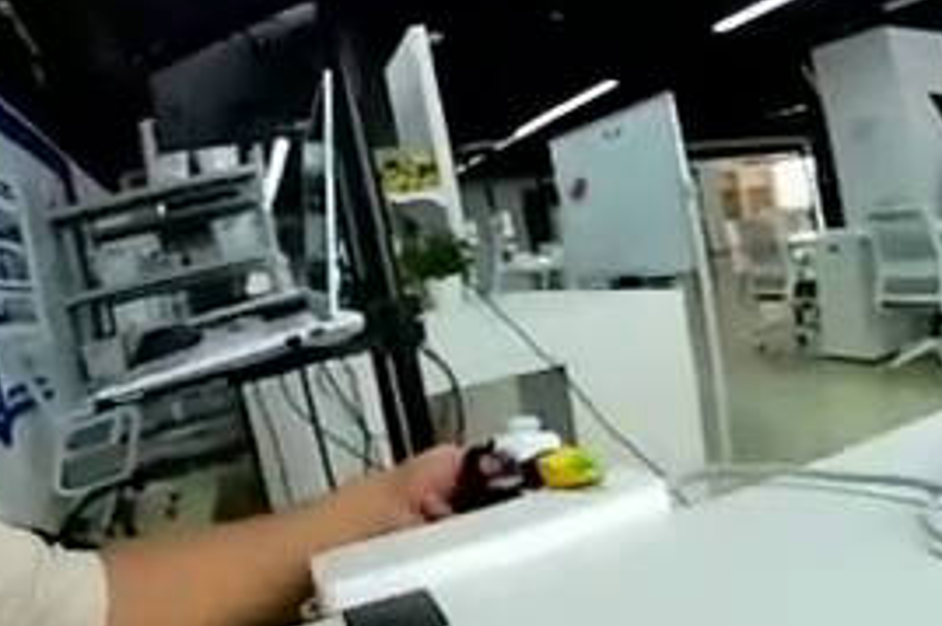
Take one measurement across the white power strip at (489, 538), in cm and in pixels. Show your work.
True span ≈ 22.7 cm
Edge pixels: (316, 589), (666, 487)
Span in the image = √((666 − 316)² + (589 − 487)²) = 365 px
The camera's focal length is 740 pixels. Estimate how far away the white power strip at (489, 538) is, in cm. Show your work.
Depth = focal length × true span ÷ span in the image = 740 × 22.7 ÷ 365 = 46.0 cm
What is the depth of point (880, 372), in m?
3.540
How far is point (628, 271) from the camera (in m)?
2.587
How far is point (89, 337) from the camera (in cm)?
470.5
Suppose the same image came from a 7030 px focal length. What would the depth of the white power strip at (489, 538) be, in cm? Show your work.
Depth = focal length × true span ÷ span in the image = 7030 × 22.7 ÷ 365 = 437.2 cm
